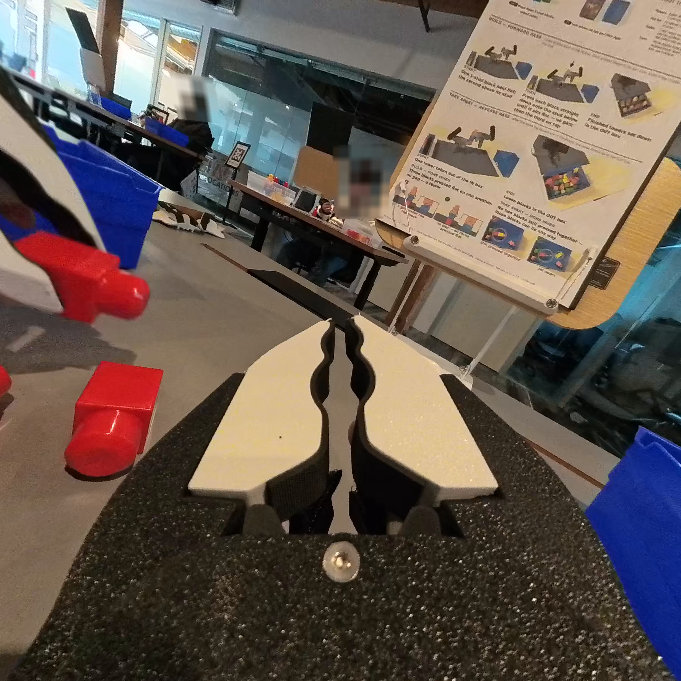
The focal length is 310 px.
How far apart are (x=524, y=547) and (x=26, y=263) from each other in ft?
0.699

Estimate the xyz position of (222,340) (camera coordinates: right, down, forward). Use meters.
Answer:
(-0.120, 0.002, 0.313)

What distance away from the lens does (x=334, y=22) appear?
387.3 cm

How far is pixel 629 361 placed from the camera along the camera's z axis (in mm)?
2974

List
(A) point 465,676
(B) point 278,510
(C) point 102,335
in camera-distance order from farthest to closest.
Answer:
(C) point 102,335 > (B) point 278,510 > (A) point 465,676

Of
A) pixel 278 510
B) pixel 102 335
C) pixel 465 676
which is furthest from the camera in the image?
pixel 102 335

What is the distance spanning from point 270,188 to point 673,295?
3.992 m

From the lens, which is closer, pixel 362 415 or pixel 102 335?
pixel 362 415

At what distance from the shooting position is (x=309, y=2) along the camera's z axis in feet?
13.055

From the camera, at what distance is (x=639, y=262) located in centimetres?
38.6

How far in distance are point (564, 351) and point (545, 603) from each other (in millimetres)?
4213

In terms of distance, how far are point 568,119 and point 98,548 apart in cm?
58.4

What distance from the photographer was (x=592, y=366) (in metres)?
3.174

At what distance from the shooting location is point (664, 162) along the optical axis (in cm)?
38.4

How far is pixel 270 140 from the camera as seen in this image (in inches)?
182.45

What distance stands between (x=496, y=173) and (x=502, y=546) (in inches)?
19.13

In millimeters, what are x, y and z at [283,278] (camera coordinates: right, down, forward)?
(-118, -126, 639)

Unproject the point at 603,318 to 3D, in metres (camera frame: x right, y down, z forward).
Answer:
(0.335, -0.026, 0.392)

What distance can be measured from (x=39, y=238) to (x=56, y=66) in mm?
7186

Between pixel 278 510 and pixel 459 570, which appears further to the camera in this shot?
pixel 278 510

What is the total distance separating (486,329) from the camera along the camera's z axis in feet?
11.864

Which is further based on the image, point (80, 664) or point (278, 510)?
point (278, 510)

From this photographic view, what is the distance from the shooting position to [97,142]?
3.236 m
